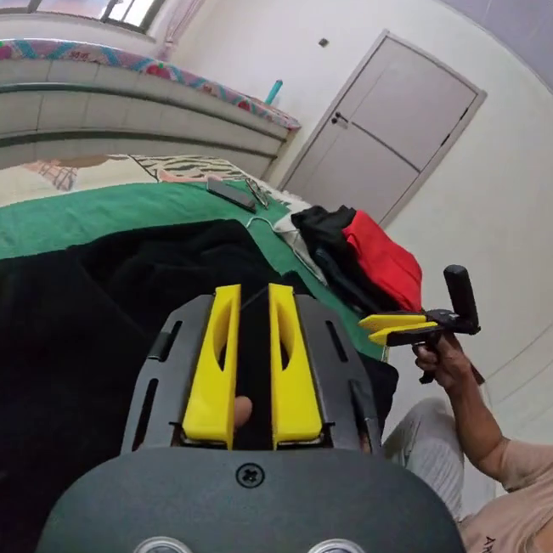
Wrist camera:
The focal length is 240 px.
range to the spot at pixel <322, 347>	8.8 centimeters
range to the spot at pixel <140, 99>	99.3 centimeters
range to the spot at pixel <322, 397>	7.0 centimeters
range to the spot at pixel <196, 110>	136.6 centimeters
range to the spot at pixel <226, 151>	195.8 centimeters
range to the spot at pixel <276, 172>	275.7 centimeters
